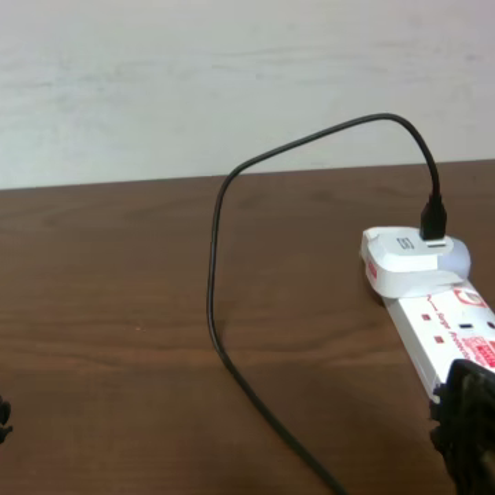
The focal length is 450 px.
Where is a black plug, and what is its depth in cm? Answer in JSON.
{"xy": [433, 219], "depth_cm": 32.5}
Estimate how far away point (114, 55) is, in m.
0.539
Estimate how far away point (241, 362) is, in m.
0.319
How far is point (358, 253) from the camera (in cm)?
42.0
